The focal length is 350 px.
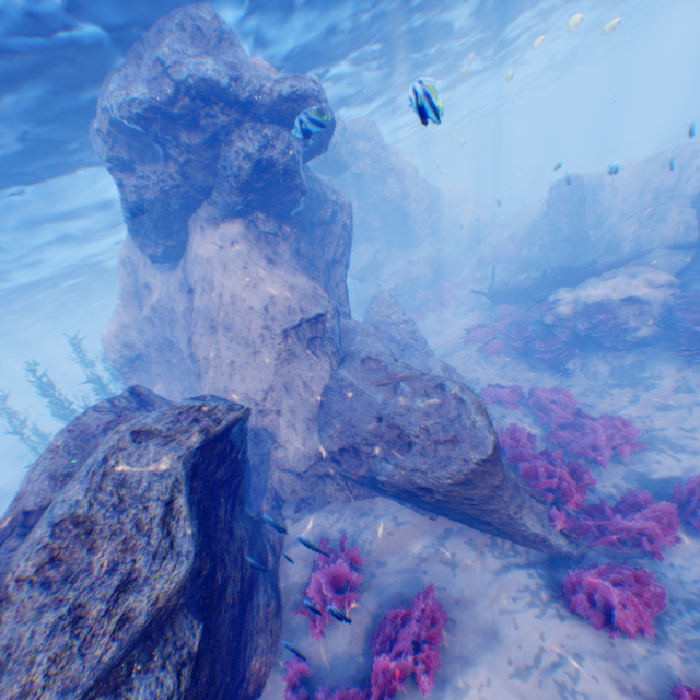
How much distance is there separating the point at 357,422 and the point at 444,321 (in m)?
15.2

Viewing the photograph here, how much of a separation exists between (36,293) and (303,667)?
30.7 meters

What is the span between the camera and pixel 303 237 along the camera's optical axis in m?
11.6

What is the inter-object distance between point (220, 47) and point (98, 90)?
375 cm

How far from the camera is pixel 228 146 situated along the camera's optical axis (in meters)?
8.60

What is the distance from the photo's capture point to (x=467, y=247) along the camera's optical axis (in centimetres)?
3192

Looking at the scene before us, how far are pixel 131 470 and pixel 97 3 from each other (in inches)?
380

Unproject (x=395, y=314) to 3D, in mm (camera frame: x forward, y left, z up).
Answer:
(15758, -2044, 1600)

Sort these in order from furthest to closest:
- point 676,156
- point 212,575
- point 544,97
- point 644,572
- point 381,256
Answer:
point 544,97
point 381,256
point 676,156
point 644,572
point 212,575

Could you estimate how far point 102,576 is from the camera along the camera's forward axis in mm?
3451

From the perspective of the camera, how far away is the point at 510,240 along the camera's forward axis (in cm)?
2553

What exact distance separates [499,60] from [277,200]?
2656 centimetres

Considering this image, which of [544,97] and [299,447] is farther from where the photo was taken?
[544,97]

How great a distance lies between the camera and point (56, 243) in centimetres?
1816

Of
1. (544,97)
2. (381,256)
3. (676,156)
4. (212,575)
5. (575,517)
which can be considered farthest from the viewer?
(544,97)

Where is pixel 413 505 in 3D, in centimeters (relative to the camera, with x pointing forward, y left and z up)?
(789, -144, -351)

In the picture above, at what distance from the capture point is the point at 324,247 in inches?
504

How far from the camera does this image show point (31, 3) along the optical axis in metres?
6.71

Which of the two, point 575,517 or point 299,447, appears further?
point 299,447

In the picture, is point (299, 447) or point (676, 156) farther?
point (676, 156)

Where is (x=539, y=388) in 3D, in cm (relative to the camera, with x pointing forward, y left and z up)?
(1183, -641, -131)

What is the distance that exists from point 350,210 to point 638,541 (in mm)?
12617

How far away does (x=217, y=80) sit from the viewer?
7.80 meters
